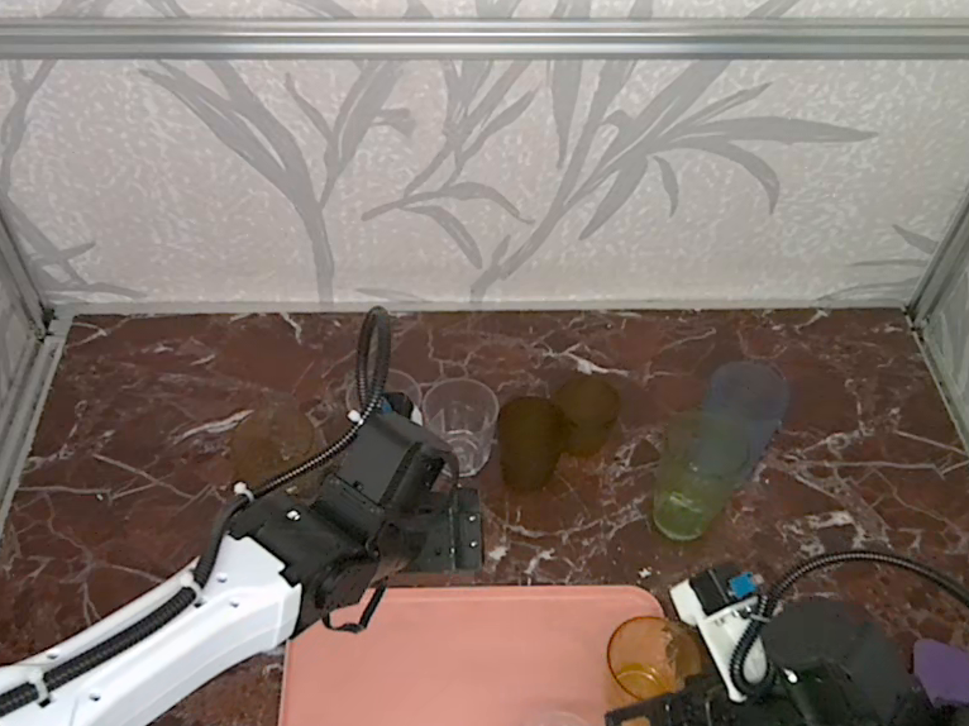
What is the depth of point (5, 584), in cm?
98.8
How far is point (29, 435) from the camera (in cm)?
112.7
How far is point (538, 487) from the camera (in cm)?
106.1
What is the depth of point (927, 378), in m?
1.173
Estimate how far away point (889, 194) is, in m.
1.160
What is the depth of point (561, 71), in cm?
102.7
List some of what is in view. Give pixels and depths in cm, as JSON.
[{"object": "blue frosted plastic cup", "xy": [745, 405], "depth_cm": 100.7}]
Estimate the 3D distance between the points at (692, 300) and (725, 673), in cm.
71.4
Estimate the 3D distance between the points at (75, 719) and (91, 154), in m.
0.816
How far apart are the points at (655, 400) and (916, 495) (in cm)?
31.0
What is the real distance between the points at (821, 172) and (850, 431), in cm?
31.8
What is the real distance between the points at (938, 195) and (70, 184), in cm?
106.7
